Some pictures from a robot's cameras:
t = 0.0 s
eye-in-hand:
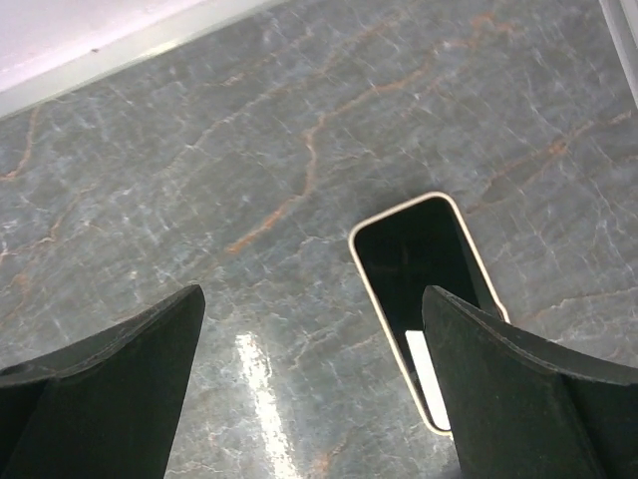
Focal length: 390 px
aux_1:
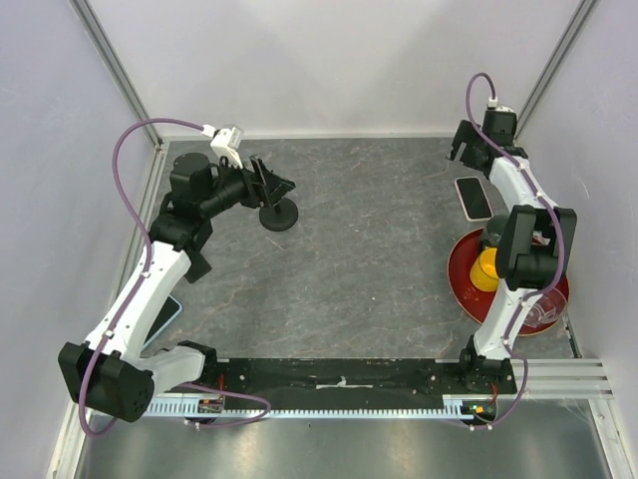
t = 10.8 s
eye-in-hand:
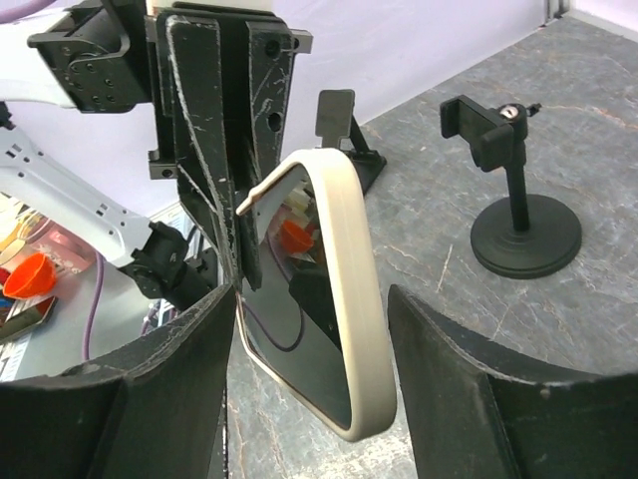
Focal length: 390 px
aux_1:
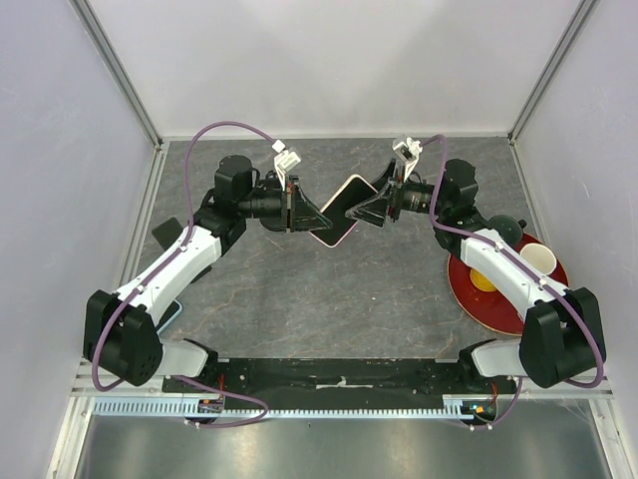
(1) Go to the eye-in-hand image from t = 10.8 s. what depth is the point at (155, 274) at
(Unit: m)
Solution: Its depth is about 0.516 meters.
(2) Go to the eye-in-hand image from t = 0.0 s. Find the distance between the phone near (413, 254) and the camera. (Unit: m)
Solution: Roughly 0.258 meters.
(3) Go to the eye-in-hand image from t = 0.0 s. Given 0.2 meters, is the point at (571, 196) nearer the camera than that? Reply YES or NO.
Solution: NO
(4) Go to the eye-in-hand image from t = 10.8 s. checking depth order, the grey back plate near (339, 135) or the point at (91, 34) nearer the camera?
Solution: The nearer one is the point at (91, 34).
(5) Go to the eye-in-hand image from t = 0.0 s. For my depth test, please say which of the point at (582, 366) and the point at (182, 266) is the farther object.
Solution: The point at (182, 266) is the more distant one.
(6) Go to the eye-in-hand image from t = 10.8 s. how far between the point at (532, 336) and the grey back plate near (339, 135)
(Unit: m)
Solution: About 0.356 meters, straight-line.
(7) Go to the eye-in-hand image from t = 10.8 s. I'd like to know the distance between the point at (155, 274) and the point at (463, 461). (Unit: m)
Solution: Roughly 0.504 meters.
